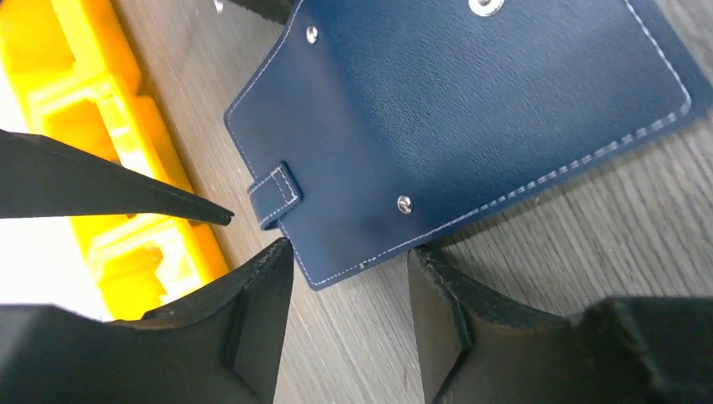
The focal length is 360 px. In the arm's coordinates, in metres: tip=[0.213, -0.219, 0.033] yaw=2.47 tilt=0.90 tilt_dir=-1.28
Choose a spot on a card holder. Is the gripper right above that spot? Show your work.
Card holder: at (419, 109)
Where the gripper would land: (357, 244)
Offset right in the image ≈ 0.024 m
Offset up in the image ≈ 0.057 m
Image right, in the arm's axes = (cos(yaw), sin(yaw)) = (cos(2.47), sin(2.47)) = (-0.783, 0.622)
Image up, in the arm's axes = (-sin(yaw), cos(yaw)) = (-0.622, -0.783)
Move = offset right × image right + offset up × image up = 0.024 × (-0.783, 0.622) + 0.057 × (-0.622, -0.783) = (-0.054, -0.030) m
New position = tip + move = (0.213, -0.219) + (-0.054, -0.030) = (0.159, -0.249) m
Distance to move = √((-0.054)² + (-0.030)²) = 0.062 m
Lined up (within 0.02 m)? 0.062 ≥ 0.02, so no
